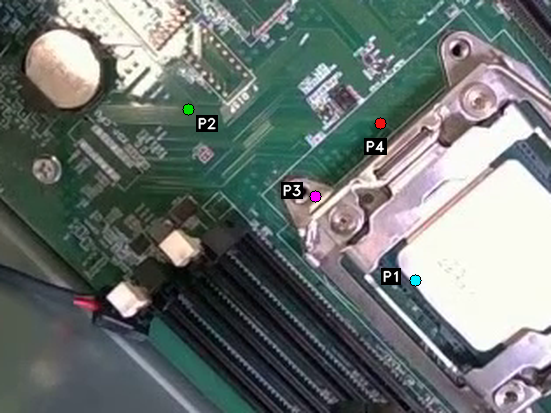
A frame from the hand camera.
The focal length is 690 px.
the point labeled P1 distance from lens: 18.3 centimetres.
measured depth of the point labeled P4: 18.3 centimetres.
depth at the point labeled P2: 18.8 centimetres.
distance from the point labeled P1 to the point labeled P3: 3.5 centimetres.
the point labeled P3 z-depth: 18.8 centimetres.
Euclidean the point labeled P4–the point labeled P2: 5.2 centimetres.
